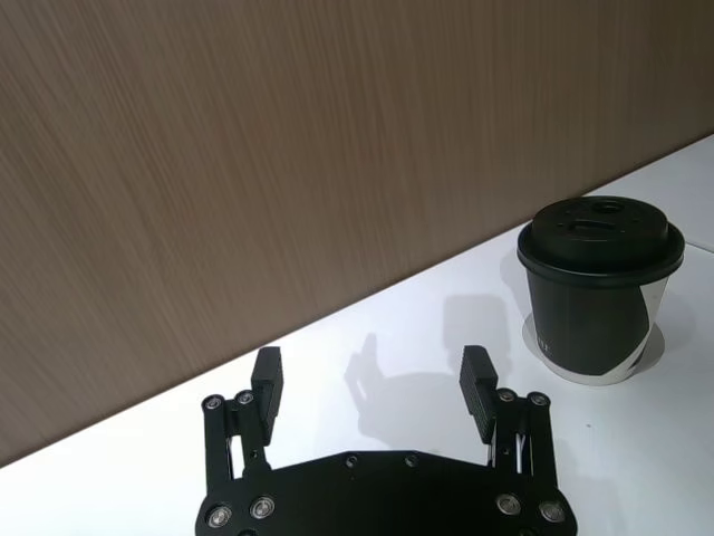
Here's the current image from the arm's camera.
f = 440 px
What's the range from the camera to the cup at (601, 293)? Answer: 233 millimetres
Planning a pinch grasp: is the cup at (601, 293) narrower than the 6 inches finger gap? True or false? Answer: true
